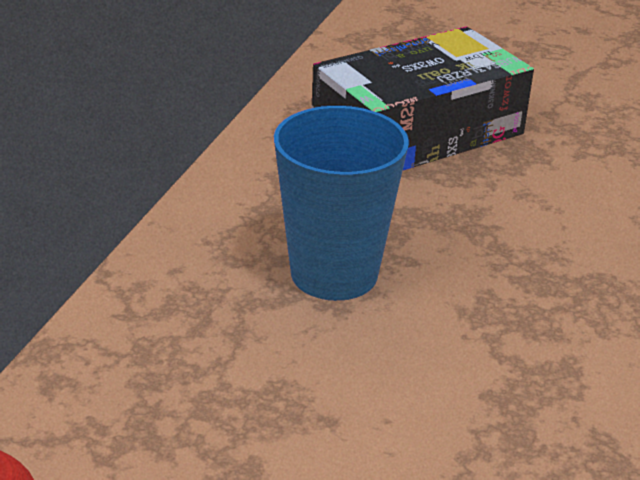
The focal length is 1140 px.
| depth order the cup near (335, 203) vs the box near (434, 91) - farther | The box |
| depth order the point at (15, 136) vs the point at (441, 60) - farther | The point at (15, 136) |
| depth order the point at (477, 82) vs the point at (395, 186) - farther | The point at (477, 82) |
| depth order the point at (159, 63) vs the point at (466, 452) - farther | The point at (159, 63) |
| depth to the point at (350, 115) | 79.1 centimetres |
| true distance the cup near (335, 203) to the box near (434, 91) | 22.0 centimetres |
